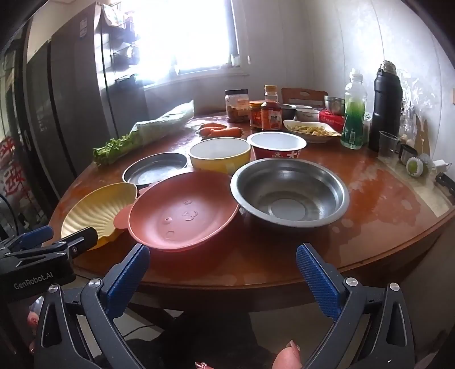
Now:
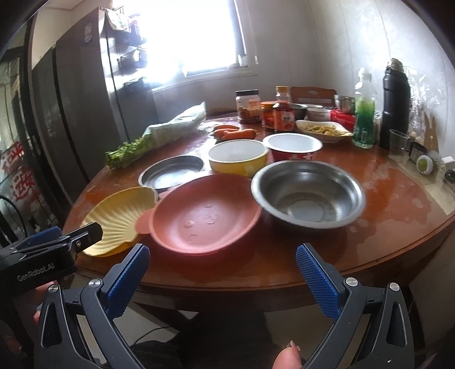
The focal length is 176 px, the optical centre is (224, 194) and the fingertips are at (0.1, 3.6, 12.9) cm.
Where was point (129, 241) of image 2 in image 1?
[107, 236]
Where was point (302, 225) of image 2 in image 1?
[281, 223]
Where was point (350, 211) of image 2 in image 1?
[333, 210]
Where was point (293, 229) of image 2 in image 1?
[272, 227]
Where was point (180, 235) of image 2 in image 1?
[157, 231]
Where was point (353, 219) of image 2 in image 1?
[335, 219]
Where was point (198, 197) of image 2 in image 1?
[177, 193]
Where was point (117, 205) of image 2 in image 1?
[99, 201]
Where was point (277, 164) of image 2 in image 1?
[258, 161]
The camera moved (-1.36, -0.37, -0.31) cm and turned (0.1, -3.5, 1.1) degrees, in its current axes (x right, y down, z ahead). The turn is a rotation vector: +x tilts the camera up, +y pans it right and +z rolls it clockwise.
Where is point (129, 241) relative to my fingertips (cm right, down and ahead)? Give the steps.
In image 1: (107, 236)
Lens distortion: too large to triangulate
Estimated depth ≈ 18.0 cm
Right of the camera ≈ -11.2 cm
Down from the camera ≈ 5.6 cm
From the fingertips = (right, down, depth) - fingertips = (-11.2, 5.6, 18.0) - (0.1, 3.6, 12.9) = (-11.3, 2.0, 5.1) cm
Between the fingers? no
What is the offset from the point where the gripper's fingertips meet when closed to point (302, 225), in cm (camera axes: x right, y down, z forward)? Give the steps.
In image 1: (281, 223)
Lens distortion: too large to triangulate
Estimated depth ≈ 14.9 cm
Right of the camera ≈ 7.2 cm
Down from the camera ≈ 2.8 cm
From the fingertips = (right, down, depth) - fingertips = (7.2, 2.8, 14.9) - (0.1, 3.6, 12.9) = (7.1, -0.8, 2.0) cm
Between the fingers? no
